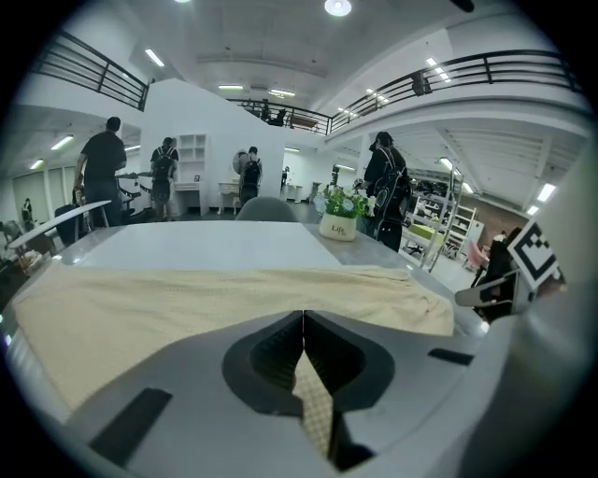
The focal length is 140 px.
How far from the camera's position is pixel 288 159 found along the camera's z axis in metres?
5.176

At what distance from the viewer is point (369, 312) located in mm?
174

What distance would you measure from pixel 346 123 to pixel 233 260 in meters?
5.619

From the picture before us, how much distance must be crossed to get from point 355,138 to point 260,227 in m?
4.248

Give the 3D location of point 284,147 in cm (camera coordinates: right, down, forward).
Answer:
(-45.6, -247.4, 335.6)

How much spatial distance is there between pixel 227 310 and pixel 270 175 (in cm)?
389.1

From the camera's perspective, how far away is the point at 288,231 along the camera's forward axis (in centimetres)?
48.0

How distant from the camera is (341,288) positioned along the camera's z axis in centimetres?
21.7

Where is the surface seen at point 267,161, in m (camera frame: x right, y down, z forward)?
(-0.887, -2.060, 3.362)

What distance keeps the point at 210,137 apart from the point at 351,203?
4043mm

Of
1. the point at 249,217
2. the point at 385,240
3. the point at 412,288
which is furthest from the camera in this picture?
the point at 385,240

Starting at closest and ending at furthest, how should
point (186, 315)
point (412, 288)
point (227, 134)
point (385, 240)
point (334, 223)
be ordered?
1. point (186, 315)
2. point (412, 288)
3. point (334, 223)
4. point (385, 240)
5. point (227, 134)

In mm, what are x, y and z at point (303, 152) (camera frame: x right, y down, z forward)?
(63, -3562, 5235)

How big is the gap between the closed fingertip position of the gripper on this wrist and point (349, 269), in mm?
195

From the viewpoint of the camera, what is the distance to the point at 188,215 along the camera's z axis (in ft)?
9.314

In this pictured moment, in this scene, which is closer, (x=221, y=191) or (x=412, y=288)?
(x=412, y=288)

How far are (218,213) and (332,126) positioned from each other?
5.053 meters

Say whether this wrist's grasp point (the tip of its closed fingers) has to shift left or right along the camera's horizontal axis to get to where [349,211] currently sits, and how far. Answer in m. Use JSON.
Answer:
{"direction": "right", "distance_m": 0.141}

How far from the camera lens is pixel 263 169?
341.5 cm

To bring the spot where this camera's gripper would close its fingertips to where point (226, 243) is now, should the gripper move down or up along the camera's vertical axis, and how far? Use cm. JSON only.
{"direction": "up", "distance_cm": 4.4}

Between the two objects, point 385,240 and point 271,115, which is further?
point 271,115

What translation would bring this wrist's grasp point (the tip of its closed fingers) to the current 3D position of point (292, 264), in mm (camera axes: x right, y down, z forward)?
(-27, 1, 193)

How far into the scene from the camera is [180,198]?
2.757 metres

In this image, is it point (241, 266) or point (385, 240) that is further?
point (385, 240)

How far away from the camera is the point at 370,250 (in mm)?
424

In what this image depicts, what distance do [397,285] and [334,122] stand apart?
254.27 inches

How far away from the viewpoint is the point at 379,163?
1.042 m
